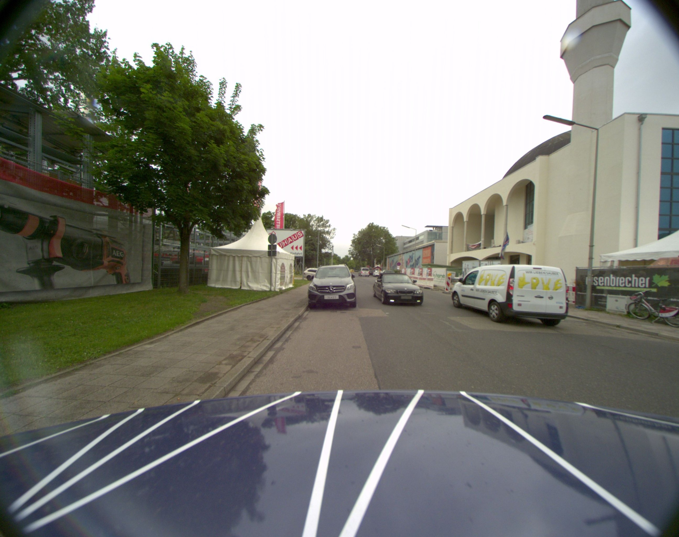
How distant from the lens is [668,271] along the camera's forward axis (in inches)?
339

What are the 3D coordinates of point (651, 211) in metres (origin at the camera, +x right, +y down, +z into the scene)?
(19.45, -3.72, 14.90)

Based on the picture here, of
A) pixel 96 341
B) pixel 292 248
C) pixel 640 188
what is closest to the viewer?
pixel 96 341

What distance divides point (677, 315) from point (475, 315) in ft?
19.3

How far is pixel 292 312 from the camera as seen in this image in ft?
28.6

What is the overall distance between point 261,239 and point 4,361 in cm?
1190

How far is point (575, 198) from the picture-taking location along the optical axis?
17.5m

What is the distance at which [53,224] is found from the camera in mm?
7252

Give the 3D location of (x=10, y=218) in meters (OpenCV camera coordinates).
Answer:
(-8.81, -1.40, 6.35)

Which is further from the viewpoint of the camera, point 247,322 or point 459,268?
point 459,268

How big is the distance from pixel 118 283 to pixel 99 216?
258 centimetres

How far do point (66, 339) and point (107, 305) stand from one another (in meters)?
3.76

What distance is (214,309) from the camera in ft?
27.9

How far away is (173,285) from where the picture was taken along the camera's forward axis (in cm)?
1252

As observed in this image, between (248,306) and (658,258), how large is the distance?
18935 millimetres

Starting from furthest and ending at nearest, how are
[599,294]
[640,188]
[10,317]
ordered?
[640,188] > [599,294] > [10,317]

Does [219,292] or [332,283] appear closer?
[332,283]

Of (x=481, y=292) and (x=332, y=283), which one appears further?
(x=332, y=283)

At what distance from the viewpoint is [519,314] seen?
20.4 ft

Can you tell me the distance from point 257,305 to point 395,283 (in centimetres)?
683

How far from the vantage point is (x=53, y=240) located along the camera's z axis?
730 cm

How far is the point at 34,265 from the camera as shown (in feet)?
22.5

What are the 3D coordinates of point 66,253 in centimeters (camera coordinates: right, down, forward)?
(-878, -55, 762)
